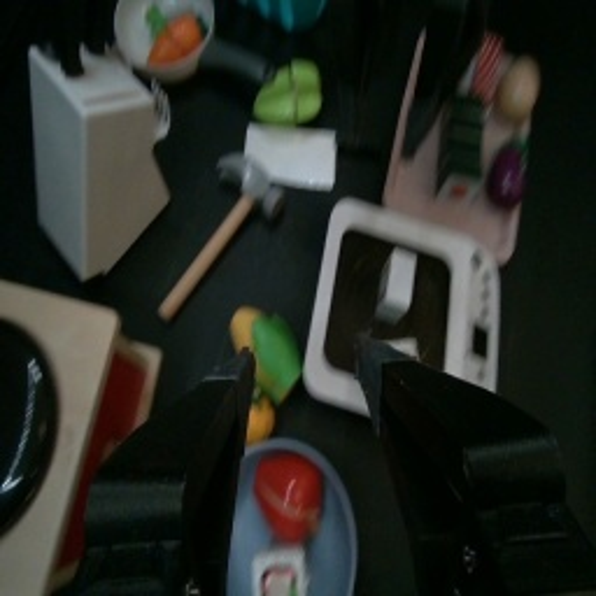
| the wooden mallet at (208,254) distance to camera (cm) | 35.0 |
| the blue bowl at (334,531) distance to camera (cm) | 29.7 |
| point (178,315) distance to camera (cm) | 35.3 |
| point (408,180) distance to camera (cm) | 38.9 |
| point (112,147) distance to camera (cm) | 29.8 |
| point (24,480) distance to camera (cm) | 21.7 |
